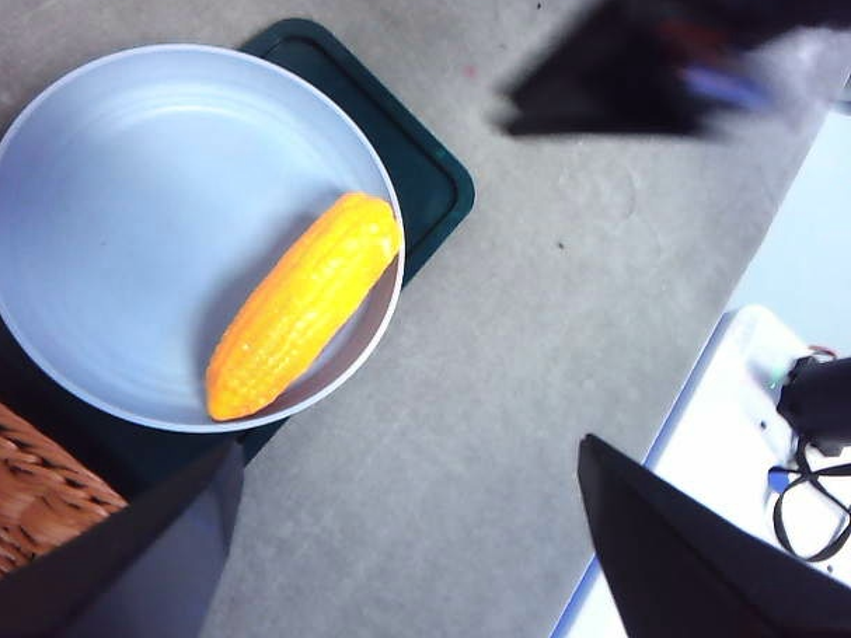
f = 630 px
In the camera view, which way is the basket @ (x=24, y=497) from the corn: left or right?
Left
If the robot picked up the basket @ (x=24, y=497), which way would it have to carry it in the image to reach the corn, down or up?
Up
